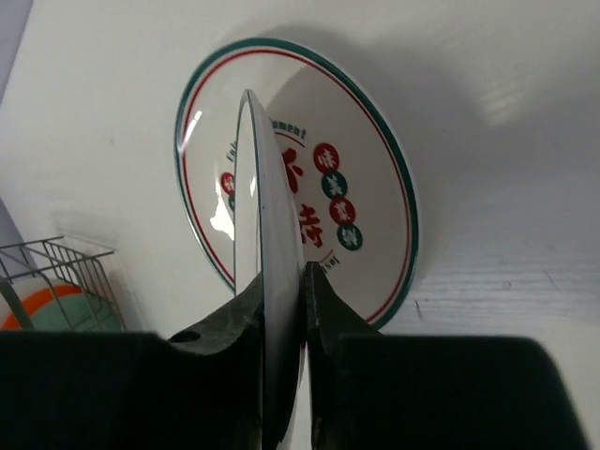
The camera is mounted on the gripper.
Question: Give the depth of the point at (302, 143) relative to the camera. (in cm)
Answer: roughly 19.0 centimetres

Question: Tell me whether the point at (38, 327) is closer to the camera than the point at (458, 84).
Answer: no

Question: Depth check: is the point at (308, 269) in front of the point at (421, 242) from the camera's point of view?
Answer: yes

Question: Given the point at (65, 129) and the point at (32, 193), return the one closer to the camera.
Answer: the point at (65, 129)

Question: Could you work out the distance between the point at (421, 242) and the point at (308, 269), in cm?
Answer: roughly 7.0 centimetres

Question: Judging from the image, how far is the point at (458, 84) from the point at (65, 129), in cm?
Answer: roughly 42.1 centimetres

